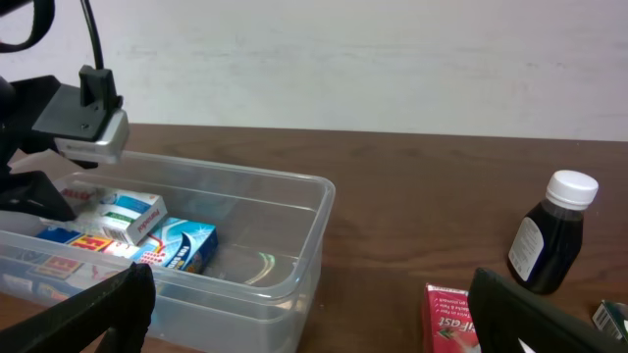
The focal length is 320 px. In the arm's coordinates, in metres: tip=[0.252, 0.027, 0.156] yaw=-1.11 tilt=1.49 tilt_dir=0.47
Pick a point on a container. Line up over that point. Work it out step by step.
Container: at (232, 309)
Going straight down, the gripper lands: below the image
Offset right in the image ≈ -0.053 m
Offset up in the image ≈ 0.061 m
Image right, in the arm's axes = (cos(yaw), sin(yaw)) = (cos(-1.11), sin(-1.11)) = (0.445, -0.896)
Image up, in the arm's axes = (-sin(yaw), cos(yaw)) = (0.896, 0.445)
Move = offset right × image right + offset up × image up = -0.053 × (0.445, -0.896) + 0.061 × (0.896, 0.445) = (0.031, 0.075) m
Goal = tip + move = (0.252, 0.027) + (0.031, 0.075) = (0.283, 0.102) m
Length of the move = √(0.031² + 0.075²) = 0.081 m
Lined up before the move (within 0.02 m)? 0.081 ≥ 0.02, so no
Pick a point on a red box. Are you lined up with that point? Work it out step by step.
Red box: at (449, 337)
Going straight down, the gripper lands: below the image
Offset right in the image ≈ 0.088 m
Offset up in the image ≈ 0.072 m
Image right, in the arm's axes = (cos(yaw), sin(yaw)) = (cos(-1.11), sin(-1.11)) = (0.445, -0.896)
Image up, in the arm's axes = (-sin(yaw), cos(yaw)) = (0.896, 0.445)
Move = offset right × image right + offset up × image up = 0.088 × (0.445, -0.896) + 0.072 × (0.896, 0.445) = (0.104, -0.047) m
Goal = tip + move = (0.252, 0.027) + (0.104, -0.047) = (0.356, -0.020) m
Length of the move = √(0.104² + (-0.047)²) = 0.114 m
Lined up (within 0.02 m)? 0.114 ≥ 0.02, so no
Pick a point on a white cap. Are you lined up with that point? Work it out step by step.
White cap: at (572, 186)
Going straight down, the gripper lands: below the image
Offset right in the image ≈ 0.198 m
Offset up in the image ≈ 0.144 m
Image right, in the arm's axes = (cos(yaw), sin(yaw)) = (cos(-1.11), sin(-1.11)) = (0.445, -0.896)
Image up, in the arm's axes = (-sin(yaw), cos(yaw)) = (0.896, 0.445)
Move = offset right × image right + offset up × image up = 0.198 × (0.445, -0.896) + 0.144 × (0.896, 0.445) = (0.217, -0.113) m
Goal = tip + move = (0.252, 0.027) + (0.217, -0.113) = (0.469, -0.086) m
Length of the move = √(0.217² + (-0.113)²) = 0.245 m
Lined up (within 0.02 m)? 0.245 ≥ 0.02, so no
